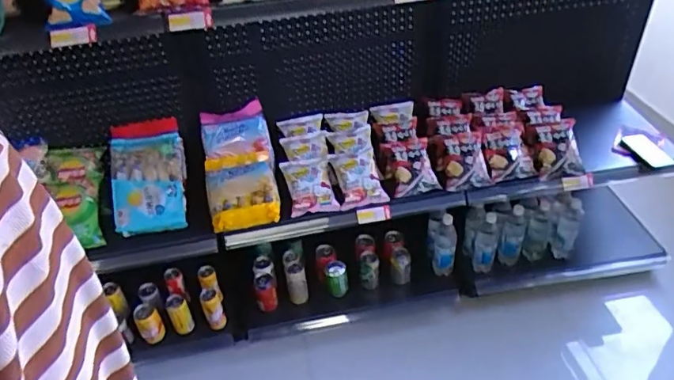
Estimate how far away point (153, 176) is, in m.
1.40
